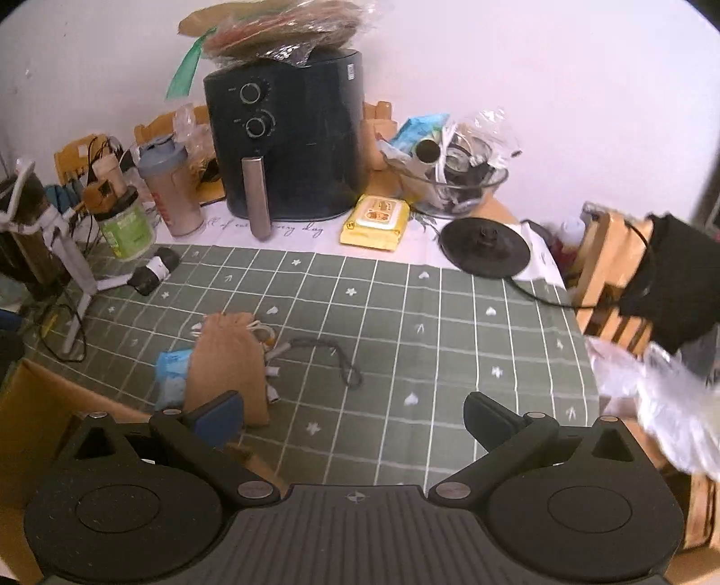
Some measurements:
[request] Give me the depth of the point at x=518, y=186.
A: 29.9 in
B: 125.6 in
C: 61.3 in
D: 14.6 in
[reply] A
[request] What is the distance between the point at x=518, y=186 and the point at x=612, y=339, measured point to point?
A: 26.4 in
B: 18.6 in
C: 13.1 in
D: 37.6 in
[reply] B
[request] Depth to the point at x=76, y=299, please.
A: 18.9 in
B: 31.4 in
[reply] A
[request] distance camera the point at x=553, y=482
A: 2.0 in
B: 8.2 in
C: 16.6 in
D: 4.1 in
[reply] A
[request] Checking: how far is the point at x=612, y=339 from my camera right now?
A: 18.7 in
B: 67.2 in
C: 35.4 in
[reply] A
[request] ok so the point at x=196, y=422 and the point at x=331, y=128, which one is further away from the camera in this shot
A: the point at x=331, y=128
B: the point at x=196, y=422
[reply] A
[request] is the camera less than 12 in away from the point at x=397, y=254
A: No
B: Yes
[reply] A
